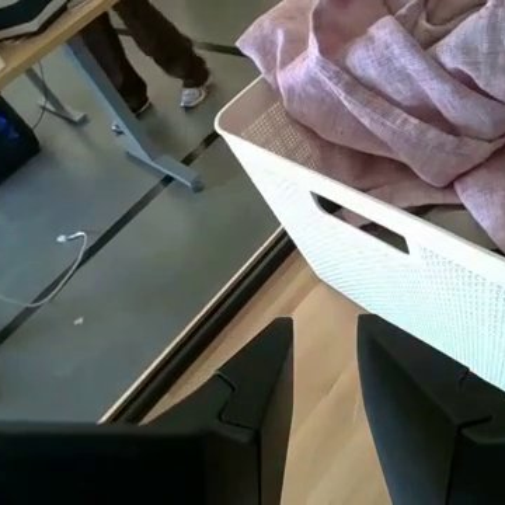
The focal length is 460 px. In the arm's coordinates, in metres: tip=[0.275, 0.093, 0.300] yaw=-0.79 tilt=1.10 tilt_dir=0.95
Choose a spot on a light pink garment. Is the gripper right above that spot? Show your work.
Light pink garment: pixel (486, 98)
Spot straight below the gripper: below the image
Offset right in the image ≈ 0.091 m
Offset up in the image ≈ 0.184 m
Image right, in the arm's axes = (cos(yaw), sin(yaw)) = (cos(-0.79), sin(-0.79)) = (0.704, -0.710)
Image up, in the arm's axes = (-sin(yaw), cos(yaw)) = (0.710, 0.704)
Move = offset right * image right + offset up * image up = 0.091 * (0.704, -0.710) + 0.184 * (0.710, 0.704) = (0.195, 0.065) m
New position = tip + move = (0.275, 0.093) + (0.195, 0.065) = (0.470, 0.158) m
Length of the move = sqrt(0.195^2 + 0.065^2) = 0.206 m
Lined up (within 0.02 m)? 0.206 >= 0.02, so no
